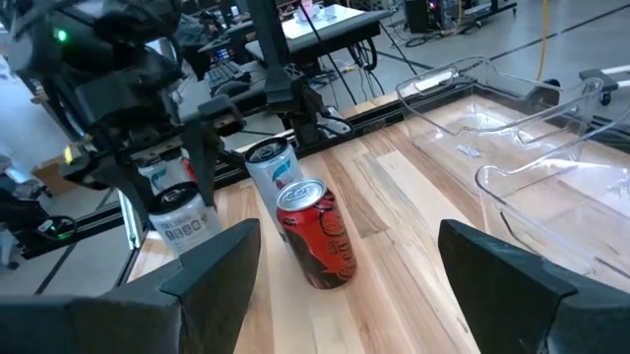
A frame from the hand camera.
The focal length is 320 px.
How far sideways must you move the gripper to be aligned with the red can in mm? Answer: Left: 15 millimetres.
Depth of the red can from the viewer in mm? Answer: 323 millimetres.
